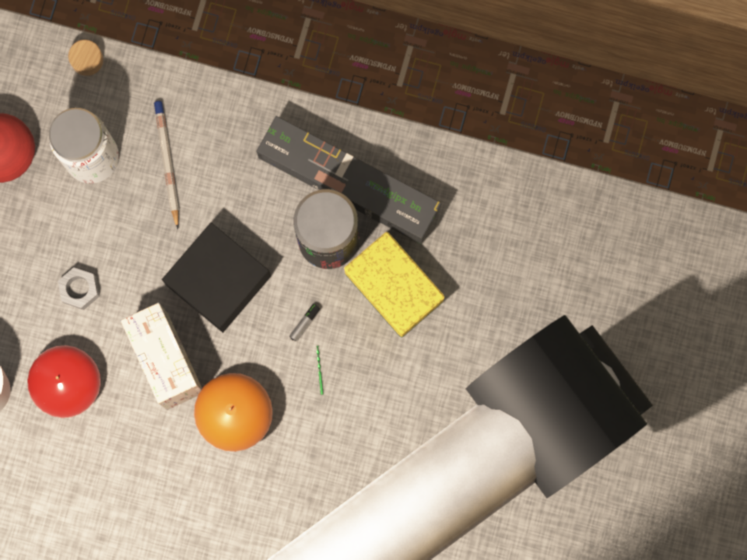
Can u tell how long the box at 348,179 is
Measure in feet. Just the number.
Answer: 0.7
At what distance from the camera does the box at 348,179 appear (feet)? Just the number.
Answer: 7.0
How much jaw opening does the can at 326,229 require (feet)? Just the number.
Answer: 0.2
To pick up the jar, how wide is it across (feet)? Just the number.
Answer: 0.2
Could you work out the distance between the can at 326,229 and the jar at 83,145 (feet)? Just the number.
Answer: 0.9
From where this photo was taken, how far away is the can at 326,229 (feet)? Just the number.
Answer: 6.7
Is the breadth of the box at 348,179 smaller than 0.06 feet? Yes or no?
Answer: No
